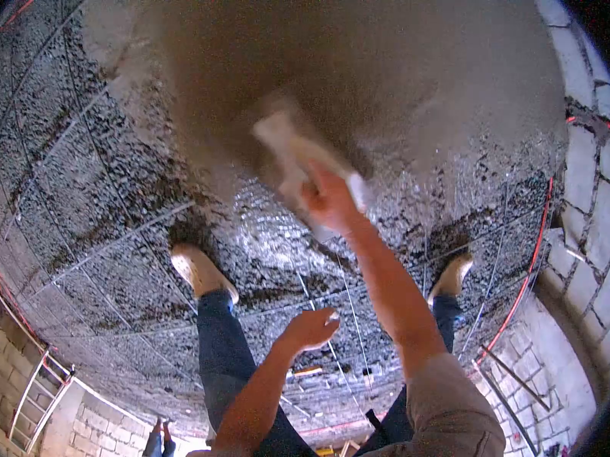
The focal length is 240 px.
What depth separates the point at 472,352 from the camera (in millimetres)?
1311

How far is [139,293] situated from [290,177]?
0.76m

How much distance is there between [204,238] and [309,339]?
0.41 m

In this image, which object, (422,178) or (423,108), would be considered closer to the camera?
(423,108)

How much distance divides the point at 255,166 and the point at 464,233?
736mm

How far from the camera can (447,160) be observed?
1.596 ft

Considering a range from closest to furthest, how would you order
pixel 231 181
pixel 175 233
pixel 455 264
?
pixel 231 181, pixel 175 233, pixel 455 264

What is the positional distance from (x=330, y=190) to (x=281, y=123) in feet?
0.47

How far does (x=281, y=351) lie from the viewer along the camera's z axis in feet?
1.22

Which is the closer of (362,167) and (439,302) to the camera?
(362,167)

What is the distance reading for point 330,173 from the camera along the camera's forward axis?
1.262 feet

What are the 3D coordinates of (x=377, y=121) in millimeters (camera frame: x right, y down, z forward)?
(150, -216, 425)

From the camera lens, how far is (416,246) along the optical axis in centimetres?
68.3

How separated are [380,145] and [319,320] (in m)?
0.37

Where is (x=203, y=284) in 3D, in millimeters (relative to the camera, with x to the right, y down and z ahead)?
(-294, 163, 624)

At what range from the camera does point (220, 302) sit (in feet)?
2.07

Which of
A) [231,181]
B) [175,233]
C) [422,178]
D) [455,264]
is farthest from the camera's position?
[455,264]

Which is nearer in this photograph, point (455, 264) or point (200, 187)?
point (200, 187)

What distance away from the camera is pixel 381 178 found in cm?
48.6

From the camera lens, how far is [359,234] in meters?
0.38

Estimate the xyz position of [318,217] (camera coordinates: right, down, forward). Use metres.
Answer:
(0.024, -0.019, 0.404)

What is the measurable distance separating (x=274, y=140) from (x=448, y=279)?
2.484 ft

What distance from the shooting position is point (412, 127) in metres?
0.44
